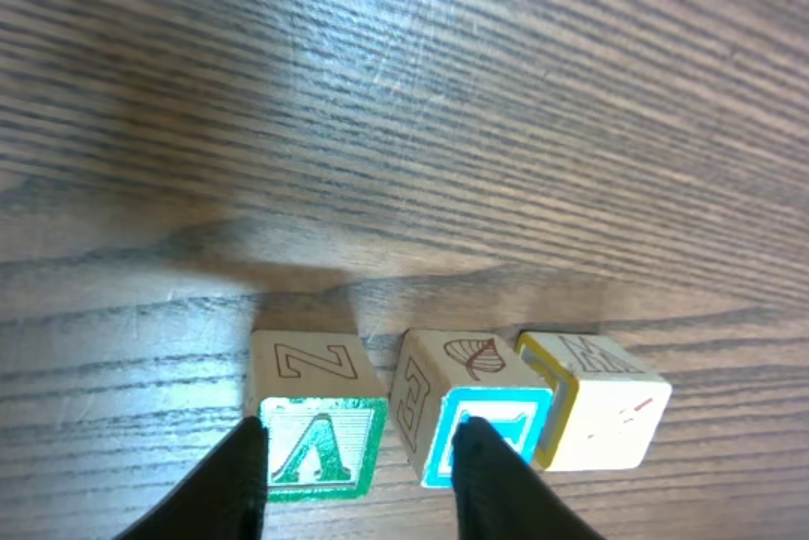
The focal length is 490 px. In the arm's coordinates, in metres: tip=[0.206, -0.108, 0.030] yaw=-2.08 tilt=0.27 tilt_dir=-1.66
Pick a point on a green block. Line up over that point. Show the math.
Green block: at (327, 429)
Spot straight below the gripper: (338, 403)
Gap right in the picture ≈ -0.002 m
Gap up in the picture ≈ -0.006 m
Picture right, in the arm's axes = (cos(yaw), sin(yaw)) = (cos(-2.08), sin(-2.08)) = (-0.487, -0.873)
Picture up, in the arm's axes = (-sin(yaw), cos(yaw)) = (0.873, -0.487)
Move = gap right × picture right + gap up × picture up = -0.002 × (-0.487, -0.873) + (-0.006) × (0.873, -0.487) = (-0.004, 0.005) m
New position = tip + move = (0.206, -0.108) + (-0.004, 0.005) = (0.202, -0.103) m
Distance to move = √((-0.004)² + 0.005²) = 0.006 m
Lined up to begin with (within 0.02 m)? 0.006 < 0.02, so yes
